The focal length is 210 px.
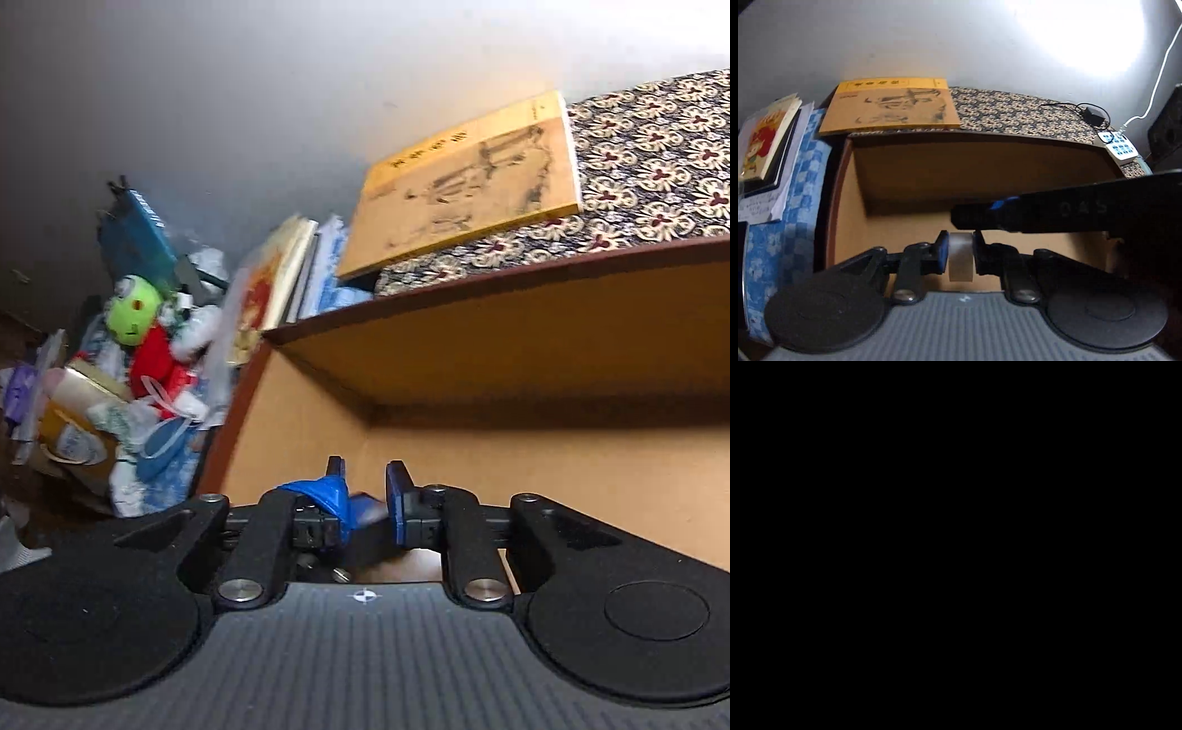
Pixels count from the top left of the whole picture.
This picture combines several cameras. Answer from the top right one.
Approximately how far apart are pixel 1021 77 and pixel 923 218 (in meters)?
0.45

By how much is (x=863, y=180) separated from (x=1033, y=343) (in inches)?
7.76

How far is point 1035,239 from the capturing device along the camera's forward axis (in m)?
0.26

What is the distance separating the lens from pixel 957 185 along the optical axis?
0.24 m

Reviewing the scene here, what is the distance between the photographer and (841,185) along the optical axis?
5.00 inches

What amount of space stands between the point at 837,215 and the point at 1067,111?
0.60 meters

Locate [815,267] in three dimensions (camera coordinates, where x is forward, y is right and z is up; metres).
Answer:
(0.184, -0.183, -0.100)

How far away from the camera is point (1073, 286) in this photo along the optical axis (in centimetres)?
6.2

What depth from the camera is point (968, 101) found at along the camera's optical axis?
0.43m

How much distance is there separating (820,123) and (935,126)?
0.749ft

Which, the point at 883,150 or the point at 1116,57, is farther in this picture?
the point at 1116,57

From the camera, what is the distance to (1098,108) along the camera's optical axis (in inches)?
24.18

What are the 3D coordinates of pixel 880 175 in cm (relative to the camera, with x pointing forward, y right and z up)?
(19.3, -8.7, 0.9)

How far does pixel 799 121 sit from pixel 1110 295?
0.48m

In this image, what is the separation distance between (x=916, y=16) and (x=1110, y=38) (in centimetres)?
54.9

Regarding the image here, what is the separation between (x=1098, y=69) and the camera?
0.48m

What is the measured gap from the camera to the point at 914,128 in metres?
0.33

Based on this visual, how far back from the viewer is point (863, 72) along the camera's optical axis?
369 millimetres

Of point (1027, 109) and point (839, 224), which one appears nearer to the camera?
point (839, 224)

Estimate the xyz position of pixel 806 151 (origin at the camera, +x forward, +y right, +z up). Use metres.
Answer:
(0.267, -0.271, 0.055)

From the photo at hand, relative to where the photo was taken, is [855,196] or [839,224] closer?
[839,224]

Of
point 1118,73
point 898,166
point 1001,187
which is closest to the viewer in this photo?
point 898,166

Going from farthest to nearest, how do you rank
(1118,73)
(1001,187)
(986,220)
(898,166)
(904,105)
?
(1118,73), (904,105), (1001,187), (898,166), (986,220)
